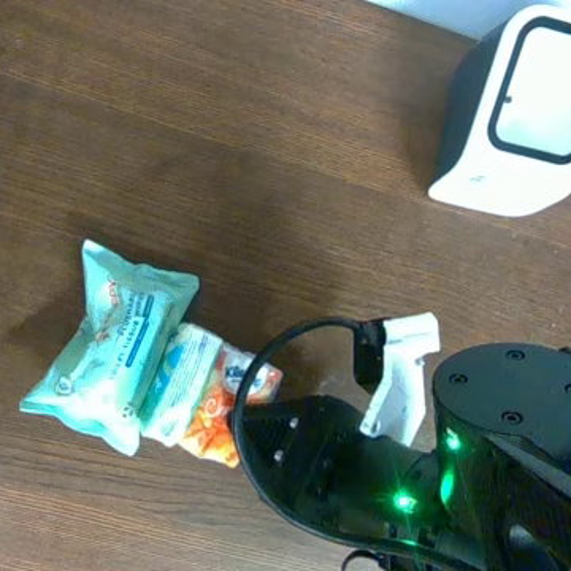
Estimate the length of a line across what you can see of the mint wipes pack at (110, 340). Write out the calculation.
True size ≈ 11.5 cm
Opposite edges: (77, 431), (139, 266)
Apparent size = sqrt((139 - 77)^2 + (431 - 266)^2) = 176 px
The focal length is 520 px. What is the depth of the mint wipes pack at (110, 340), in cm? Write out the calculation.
Distance = focal length * true size / apparent size = 520 * 11.5 / 176 = 34.0 cm
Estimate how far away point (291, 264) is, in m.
0.389
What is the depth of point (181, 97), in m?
0.386
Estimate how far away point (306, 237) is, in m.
0.392
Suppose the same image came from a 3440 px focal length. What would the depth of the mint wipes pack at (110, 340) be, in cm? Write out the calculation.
Distance = focal length * true size / apparent size = 3440 * 11.5 / 176 = 224.8 cm
